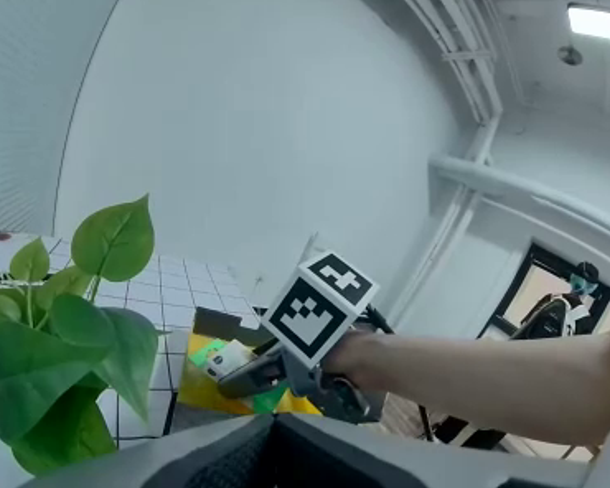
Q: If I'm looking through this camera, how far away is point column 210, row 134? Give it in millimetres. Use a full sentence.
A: The camera is separated from point column 210, row 134 by 1335 mm.
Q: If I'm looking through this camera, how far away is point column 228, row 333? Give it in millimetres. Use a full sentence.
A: The camera is separated from point column 228, row 333 by 391 mm.
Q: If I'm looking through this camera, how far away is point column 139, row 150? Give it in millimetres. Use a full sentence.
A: The camera is separated from point column 139, row 150 by 1094 mm.
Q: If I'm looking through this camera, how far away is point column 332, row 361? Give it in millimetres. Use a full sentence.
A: The camera is separated from point column 332, row 361 by 223 mm.
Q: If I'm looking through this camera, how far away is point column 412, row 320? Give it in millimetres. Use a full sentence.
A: The camera is separated from point column 412, row 320 by 2714 mm.
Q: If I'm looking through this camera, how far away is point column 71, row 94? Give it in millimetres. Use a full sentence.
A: The camera is separated from point column 71, row 94 by 676 mm.
